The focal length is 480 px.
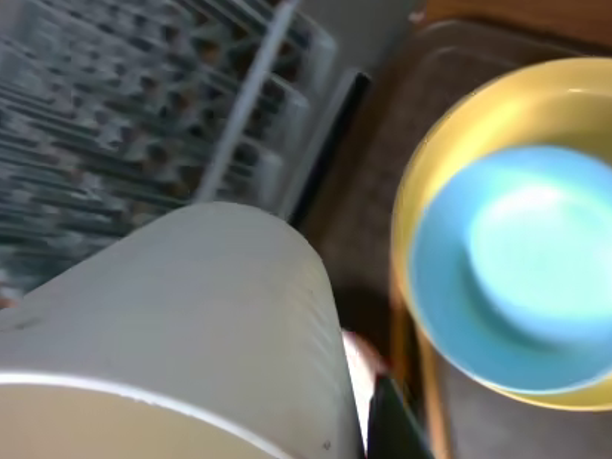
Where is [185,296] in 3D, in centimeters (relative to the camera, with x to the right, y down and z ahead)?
(-1.8, 1.0, 7.6)

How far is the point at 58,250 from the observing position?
0.534 meters

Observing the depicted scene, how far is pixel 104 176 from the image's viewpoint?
509 millimetres

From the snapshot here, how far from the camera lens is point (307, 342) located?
3.12 inches

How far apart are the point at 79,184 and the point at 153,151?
117 mm

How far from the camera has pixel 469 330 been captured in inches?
10.14

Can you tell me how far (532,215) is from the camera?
265 millimetres

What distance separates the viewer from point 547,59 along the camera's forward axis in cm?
27.6

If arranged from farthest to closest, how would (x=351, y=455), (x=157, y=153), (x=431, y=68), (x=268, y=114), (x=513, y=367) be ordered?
1. (x=157, y=153)
2. (x=431, y=68)
3. (x=268, y=114)
4. (x=513, y=367)
5. (x=351, y=455)

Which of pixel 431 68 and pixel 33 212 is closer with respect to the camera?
pixel 431 68

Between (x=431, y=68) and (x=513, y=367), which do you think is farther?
(x=431, y=68)

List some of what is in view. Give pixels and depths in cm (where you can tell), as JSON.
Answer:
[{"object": "cup", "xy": [135, 363]}, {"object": "blue bowl", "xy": [543, 265], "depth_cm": 25.9}]

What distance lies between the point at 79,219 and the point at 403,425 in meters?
0.519

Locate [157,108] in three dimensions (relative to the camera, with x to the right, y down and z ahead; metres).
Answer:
(-0.138, -0.113, 0.470)

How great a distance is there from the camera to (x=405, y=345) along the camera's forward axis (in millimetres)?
303

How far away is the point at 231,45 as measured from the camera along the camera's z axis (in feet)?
1.387

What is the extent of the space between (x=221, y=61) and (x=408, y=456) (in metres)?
0.414

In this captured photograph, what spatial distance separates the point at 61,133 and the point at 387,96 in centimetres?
39.9
